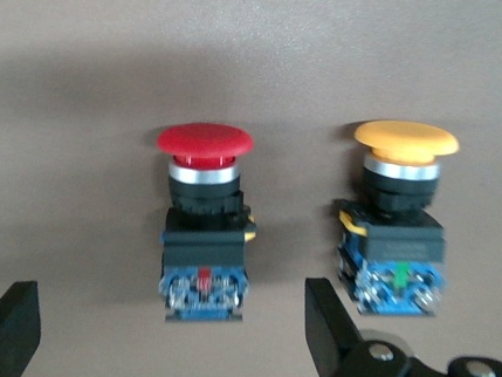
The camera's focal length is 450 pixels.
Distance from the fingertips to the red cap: 0.05 m.
